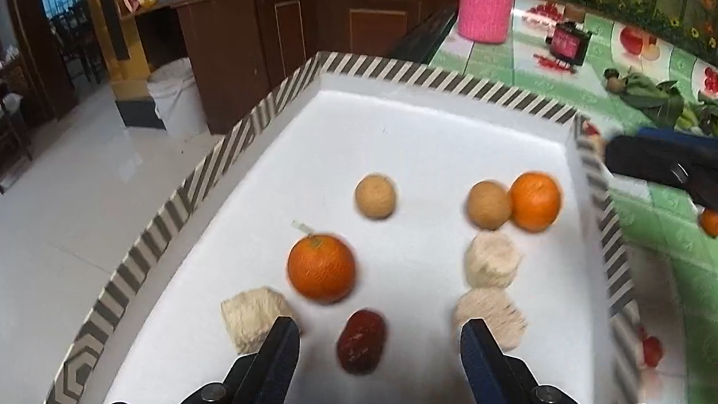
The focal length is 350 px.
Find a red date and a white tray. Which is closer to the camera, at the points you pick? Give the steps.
Red date: pixel (362, 341), depth ≈ 13.6 cm
White tray: pixel (440, 144), depth ≈ 24.5 cm
Depths: 13.6 < 24.5
Closer to the camera: red date
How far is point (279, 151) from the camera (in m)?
0.231
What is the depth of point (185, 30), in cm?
115.0
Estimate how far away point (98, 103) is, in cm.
210.0
